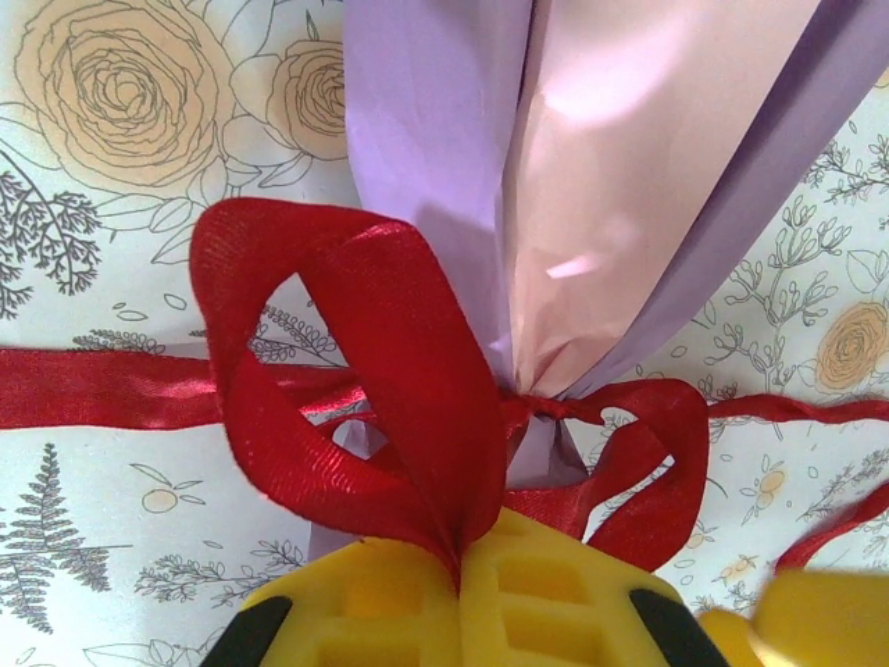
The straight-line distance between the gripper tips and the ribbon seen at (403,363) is 38mm.
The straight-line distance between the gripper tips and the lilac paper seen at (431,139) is 66mm.
